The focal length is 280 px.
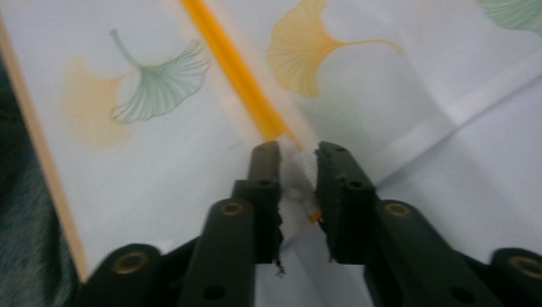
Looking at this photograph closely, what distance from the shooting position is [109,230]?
4.44 inches

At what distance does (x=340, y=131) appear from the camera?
0.12 metres

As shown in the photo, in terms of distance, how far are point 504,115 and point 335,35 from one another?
0.09m

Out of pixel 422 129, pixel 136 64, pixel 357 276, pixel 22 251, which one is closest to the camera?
pixel 357 276

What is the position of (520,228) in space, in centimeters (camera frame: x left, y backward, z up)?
(-11.1, -12.2, -3.3)

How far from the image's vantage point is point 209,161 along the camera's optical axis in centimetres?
12.2

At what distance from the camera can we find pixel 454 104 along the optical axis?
0.14m

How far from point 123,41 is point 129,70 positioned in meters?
0.02

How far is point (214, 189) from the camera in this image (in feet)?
0.38

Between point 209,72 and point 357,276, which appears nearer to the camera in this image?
point 357,276

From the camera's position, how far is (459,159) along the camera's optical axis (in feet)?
0.43

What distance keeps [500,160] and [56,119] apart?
0.22m

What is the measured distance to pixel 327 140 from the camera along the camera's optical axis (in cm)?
12.3

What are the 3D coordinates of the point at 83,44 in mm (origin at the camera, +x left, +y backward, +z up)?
(108, -160, 64)

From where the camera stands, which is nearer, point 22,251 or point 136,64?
point 136,64

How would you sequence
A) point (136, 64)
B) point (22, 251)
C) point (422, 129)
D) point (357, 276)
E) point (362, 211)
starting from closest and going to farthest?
point (362, 211), point (357, 276), point (422, 129), point (136, 64), point (22, 251)

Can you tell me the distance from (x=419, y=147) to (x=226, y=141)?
0.273ft

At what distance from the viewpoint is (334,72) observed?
135 millimetres

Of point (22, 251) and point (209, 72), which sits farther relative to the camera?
point (22, 251)

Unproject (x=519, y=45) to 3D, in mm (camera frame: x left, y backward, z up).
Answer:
(-127, -140, 55)

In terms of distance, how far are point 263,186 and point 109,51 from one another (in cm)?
13.6

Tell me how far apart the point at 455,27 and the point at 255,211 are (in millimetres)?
150

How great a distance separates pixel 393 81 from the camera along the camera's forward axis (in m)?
0.14
